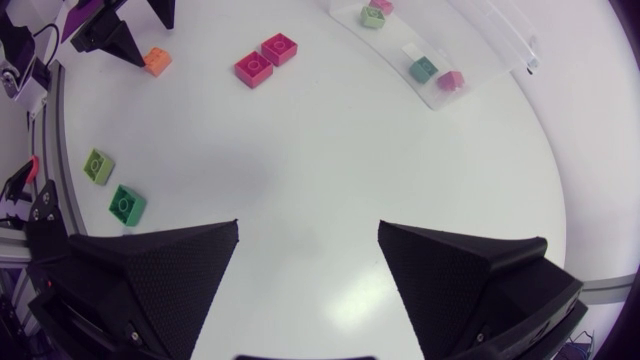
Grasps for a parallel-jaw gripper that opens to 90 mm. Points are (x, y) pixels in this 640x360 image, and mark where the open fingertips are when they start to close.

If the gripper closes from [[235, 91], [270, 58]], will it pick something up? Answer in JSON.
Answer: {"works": false, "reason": "blocked"}

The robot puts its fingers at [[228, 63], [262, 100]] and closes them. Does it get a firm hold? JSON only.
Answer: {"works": true}

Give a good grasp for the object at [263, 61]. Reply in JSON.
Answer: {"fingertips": [[228, 62], [280, 90]]}

